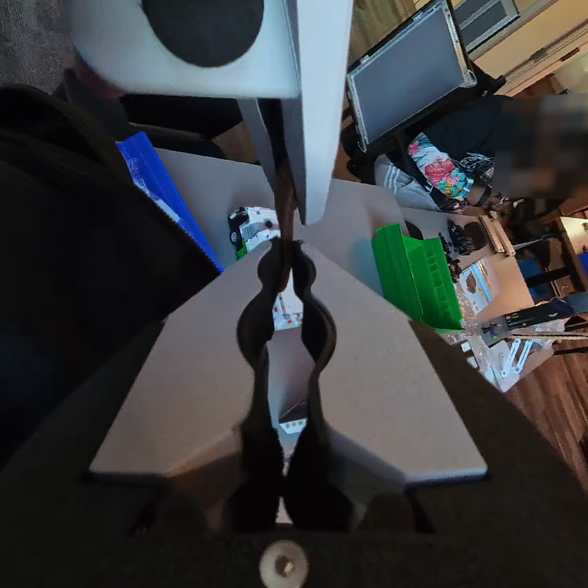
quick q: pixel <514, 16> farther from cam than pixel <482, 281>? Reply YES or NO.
NO.

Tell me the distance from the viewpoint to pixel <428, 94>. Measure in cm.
98.4 cm.

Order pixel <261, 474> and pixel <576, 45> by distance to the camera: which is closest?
Pixel <261, 474>.

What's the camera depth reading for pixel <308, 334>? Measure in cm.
11.0 cm.

